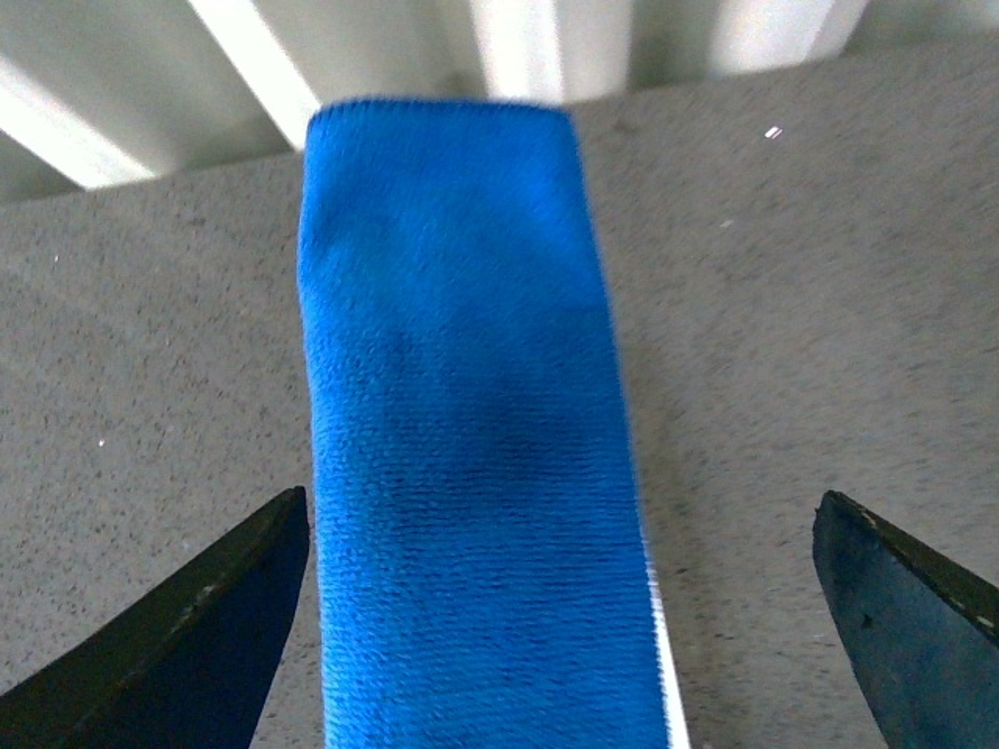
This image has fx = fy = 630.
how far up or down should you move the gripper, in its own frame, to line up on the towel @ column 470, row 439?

Shift 2.9 cm down.

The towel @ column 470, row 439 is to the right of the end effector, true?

No.

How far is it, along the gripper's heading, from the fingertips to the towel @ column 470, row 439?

It's 6.3 cm.

